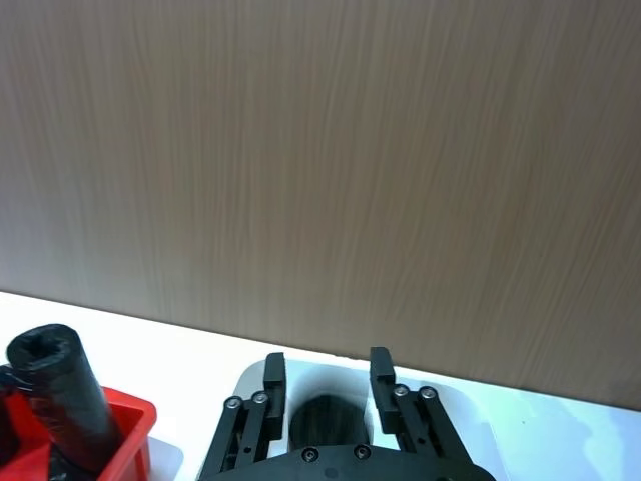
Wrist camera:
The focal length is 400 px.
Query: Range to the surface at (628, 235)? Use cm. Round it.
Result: Measured from the camera, the surface at (628, 235) is 38 centimetres away.
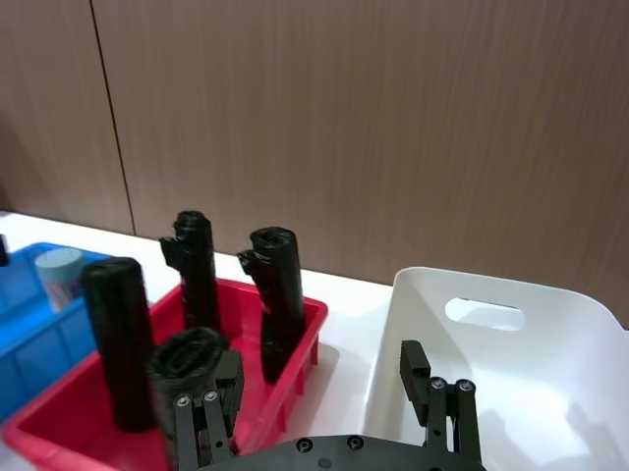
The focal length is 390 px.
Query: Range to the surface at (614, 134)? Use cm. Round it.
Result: Measured from the camera, the surface at (614, 134) is 43 centimetres away.
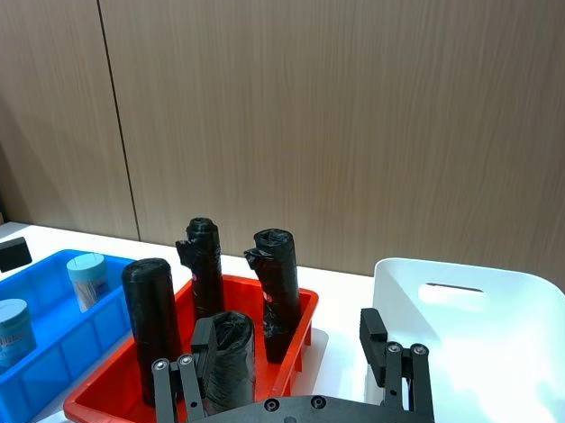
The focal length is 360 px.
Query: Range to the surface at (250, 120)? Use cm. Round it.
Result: Measured from the camera, the surface at (250, 120) is 59 centimetres away.
